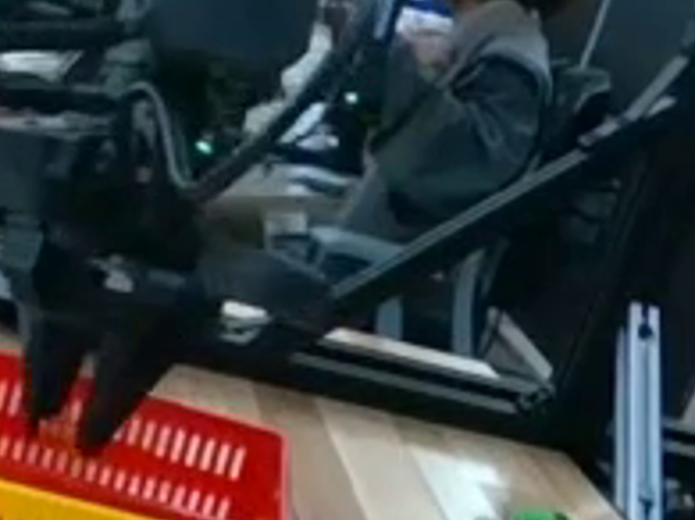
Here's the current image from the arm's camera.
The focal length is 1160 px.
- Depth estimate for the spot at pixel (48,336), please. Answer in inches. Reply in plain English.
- The camera is separated from the spot at pixel (48,336) by 18.9 inches.
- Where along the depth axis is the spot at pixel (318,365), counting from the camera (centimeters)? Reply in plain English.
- Relative to the camera, the spot at pixel (318,365) sits at a depth of 78.7 centimeters.
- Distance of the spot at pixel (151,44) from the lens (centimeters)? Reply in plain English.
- The z-distance from the camera to the spot at pixel (151,44) is 42.5 centimeters.
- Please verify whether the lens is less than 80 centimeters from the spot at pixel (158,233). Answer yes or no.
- yes
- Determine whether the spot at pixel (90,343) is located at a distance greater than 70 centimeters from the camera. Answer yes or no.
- no
